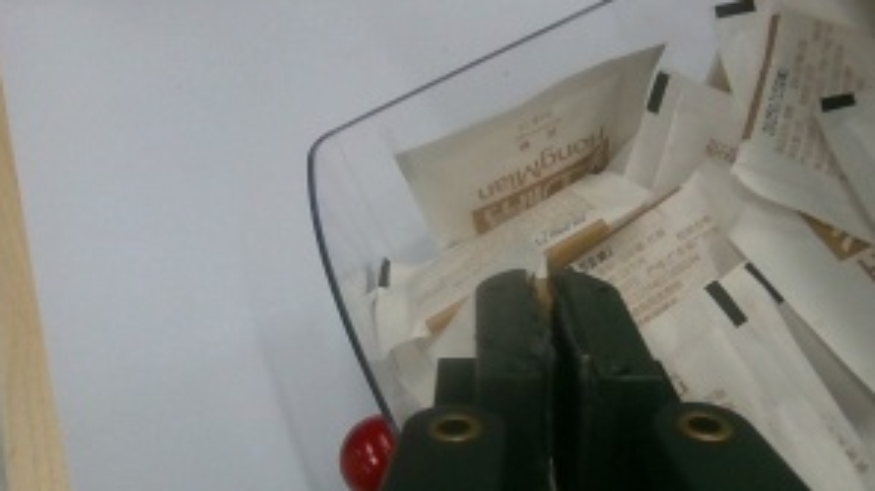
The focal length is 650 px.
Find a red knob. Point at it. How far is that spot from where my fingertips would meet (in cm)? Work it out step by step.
Where the fingertips would meet: at (531, 315), depth ≈ 11.2 cm
Red knob: at (365, 451), depth ≈ 13.3 cm
Forward = object depth - fingertip depth = 13.3 - 11.2 = 2.1 cm
Right of the fingertips ≈ -3.3 cm
Down from the fingertips ≈ 2.9 cm
Straight-line distance = √(forward² + right² + down²) = √(2.1² + (-3.3)² + 2.9²) = 4.9 cm
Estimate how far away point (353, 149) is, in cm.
14.2
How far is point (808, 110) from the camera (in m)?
0.133
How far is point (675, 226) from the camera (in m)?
0.136
